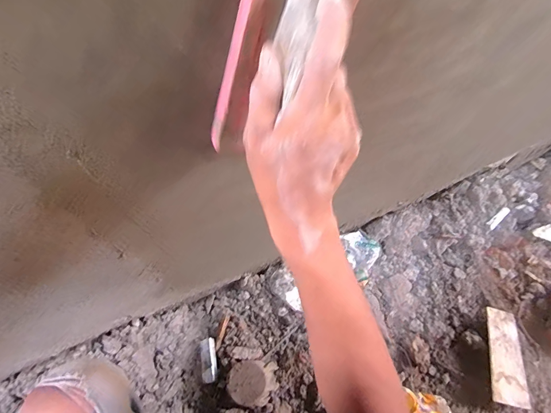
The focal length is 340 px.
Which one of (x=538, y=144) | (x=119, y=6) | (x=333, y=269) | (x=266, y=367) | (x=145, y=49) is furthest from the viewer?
(x=538, y=144)

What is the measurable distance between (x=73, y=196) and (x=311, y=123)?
229mm

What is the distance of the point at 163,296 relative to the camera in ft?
2.08

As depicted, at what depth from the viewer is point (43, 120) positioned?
0.23 m

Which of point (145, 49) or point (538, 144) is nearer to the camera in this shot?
point (145, 49)

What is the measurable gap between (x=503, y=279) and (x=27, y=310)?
94.0cm

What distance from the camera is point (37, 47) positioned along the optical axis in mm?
188

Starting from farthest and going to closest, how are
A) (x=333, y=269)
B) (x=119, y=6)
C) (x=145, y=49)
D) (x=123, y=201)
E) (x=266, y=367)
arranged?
(x=266, y=367) → (x=123, y=201) → (x=333, y=269) → (x=145, y=49) → (x=119, y=6)

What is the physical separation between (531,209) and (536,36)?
638 millimetres

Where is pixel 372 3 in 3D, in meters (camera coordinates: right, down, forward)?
(0.074, -0.156, 0.261)

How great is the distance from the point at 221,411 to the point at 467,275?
62.7 cm

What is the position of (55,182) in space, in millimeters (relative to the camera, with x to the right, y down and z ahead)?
(-182, -20, 281)

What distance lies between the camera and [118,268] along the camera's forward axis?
0.46 m

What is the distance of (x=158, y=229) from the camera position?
41.7cm

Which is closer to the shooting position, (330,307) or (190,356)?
(330,307)

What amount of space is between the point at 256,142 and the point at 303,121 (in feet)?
0.13

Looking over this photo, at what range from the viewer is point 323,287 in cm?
27.4

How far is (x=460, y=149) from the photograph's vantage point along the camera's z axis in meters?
0.64

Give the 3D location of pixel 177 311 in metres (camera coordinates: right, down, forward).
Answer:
(-0.223, 0.238, 0.771)

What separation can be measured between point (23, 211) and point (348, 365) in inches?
12.22

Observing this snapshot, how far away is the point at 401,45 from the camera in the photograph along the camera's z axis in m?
0.32

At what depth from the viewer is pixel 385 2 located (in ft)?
0.88

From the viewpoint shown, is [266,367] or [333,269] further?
[266,367]
